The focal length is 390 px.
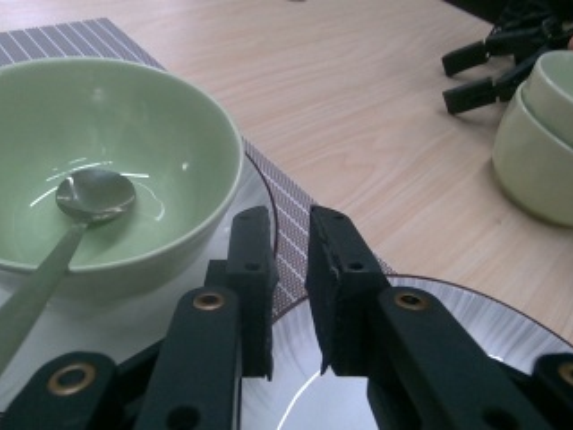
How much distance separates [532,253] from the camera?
10.76 inches

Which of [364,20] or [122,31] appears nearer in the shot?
[122,31]

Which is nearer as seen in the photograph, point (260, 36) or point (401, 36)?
point (260, 36)

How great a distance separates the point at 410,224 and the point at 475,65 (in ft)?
0.843

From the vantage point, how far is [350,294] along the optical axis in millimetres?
78

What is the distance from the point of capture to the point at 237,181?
0.146m

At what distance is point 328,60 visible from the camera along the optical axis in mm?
398

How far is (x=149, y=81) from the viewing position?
0.605 feet

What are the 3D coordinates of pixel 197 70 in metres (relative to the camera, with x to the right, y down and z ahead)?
(-0.077, -0.125, 0.330)

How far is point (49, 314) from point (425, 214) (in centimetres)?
23.3

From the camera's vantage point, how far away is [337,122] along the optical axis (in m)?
0.325

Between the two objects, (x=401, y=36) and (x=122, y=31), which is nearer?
(x=122, y=31)

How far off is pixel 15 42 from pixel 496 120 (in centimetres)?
43.8

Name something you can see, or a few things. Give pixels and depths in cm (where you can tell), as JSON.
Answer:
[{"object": "spoon", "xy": [29, 285]}, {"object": "green bowl", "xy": [63, 156], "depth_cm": 18.7}]

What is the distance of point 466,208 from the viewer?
28.9 centimetres

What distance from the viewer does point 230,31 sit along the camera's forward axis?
0.395 metres

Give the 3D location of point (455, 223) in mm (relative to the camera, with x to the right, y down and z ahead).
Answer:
(115, 5, 276)

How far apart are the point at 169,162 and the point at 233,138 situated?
0.050 metres
